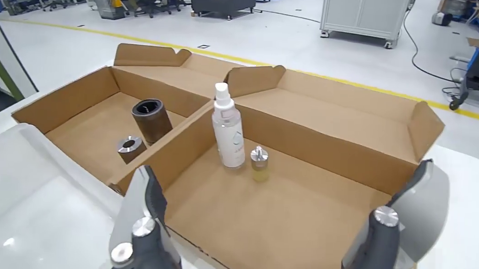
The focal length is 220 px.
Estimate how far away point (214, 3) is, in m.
3.450
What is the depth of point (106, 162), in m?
0.372
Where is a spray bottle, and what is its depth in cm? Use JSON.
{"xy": [228, 137], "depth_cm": 31.3}
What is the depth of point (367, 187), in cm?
33.3
